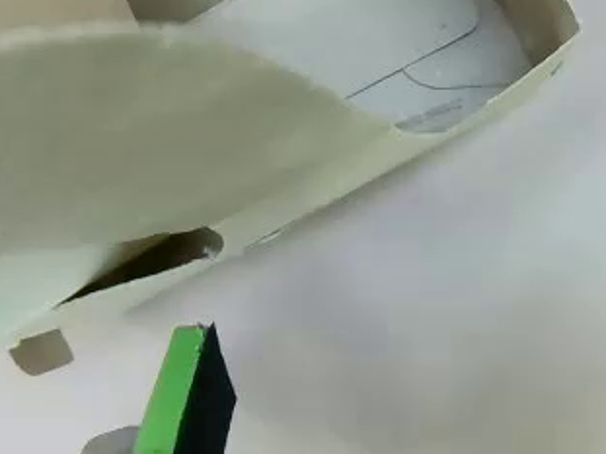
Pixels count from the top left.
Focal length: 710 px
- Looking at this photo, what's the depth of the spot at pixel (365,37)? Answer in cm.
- Approximately 24.0 centimeters.
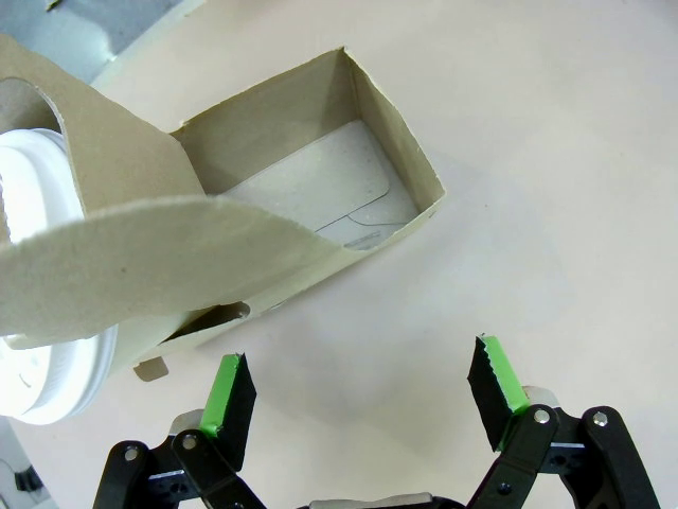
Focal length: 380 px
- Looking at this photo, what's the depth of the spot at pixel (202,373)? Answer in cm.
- Approximately 25.2 centimeters.
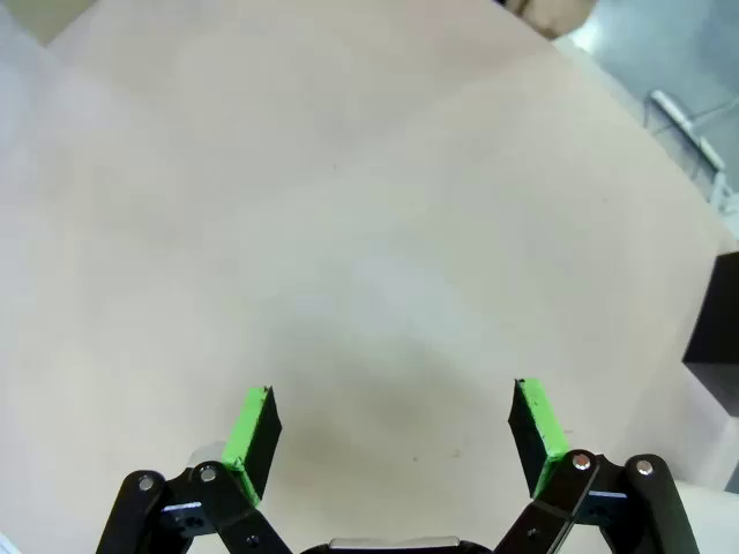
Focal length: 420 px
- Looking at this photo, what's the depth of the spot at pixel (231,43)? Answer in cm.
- Approximately 26.1 centimeters.
